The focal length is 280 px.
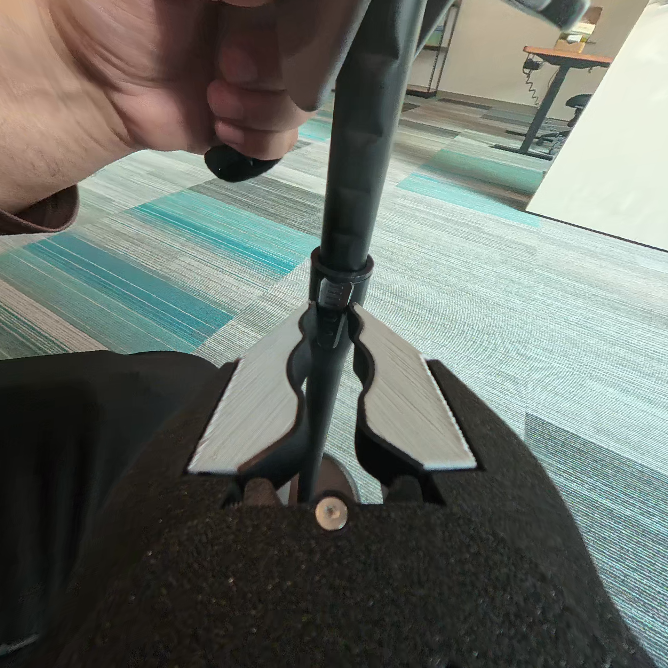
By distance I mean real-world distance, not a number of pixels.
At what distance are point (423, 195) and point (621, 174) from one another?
39.63 inches

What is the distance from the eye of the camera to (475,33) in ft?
15.38

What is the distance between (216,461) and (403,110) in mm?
5231

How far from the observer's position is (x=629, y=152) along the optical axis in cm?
142.8

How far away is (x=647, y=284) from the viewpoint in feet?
4.39

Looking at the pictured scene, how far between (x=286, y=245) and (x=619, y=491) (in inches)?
52.77

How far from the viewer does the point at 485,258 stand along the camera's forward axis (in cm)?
137.2

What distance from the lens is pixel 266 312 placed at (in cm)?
97.0

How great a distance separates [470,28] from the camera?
15.326 ft

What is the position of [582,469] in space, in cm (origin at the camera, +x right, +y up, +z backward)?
(62.2, -33.8, -70.0)

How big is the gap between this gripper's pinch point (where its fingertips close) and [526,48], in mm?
3703

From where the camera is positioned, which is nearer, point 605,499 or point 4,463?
point 4,463

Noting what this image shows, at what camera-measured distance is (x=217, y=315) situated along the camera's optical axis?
0.94m

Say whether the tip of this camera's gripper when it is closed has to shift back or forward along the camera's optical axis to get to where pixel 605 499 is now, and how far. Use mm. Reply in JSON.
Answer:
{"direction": "forward", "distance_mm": 504}

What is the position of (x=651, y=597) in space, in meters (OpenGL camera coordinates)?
(0.611, -0.508, -0.540)

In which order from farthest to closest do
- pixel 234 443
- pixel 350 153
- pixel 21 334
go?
pixel 21 334, pixel 350 153, pixel 234 443

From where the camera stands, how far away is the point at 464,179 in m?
2.16

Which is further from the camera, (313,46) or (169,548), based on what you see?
(313,46)

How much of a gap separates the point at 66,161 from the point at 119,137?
1.27 inches

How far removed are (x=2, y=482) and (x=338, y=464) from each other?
541 mm

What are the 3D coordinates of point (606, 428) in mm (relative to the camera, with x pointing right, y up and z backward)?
(765, -265, -785)

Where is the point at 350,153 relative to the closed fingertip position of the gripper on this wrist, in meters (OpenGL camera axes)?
(0.007, 0.055, 0.046)

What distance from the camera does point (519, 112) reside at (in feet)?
15.75

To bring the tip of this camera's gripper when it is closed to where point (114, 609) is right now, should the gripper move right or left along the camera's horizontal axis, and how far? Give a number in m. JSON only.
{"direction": "left", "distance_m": 0.031}

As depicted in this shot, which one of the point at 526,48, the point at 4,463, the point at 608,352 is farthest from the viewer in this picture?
the point at 526,48

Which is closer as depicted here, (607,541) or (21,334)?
(607,541)

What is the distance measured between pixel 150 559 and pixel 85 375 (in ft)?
1.01
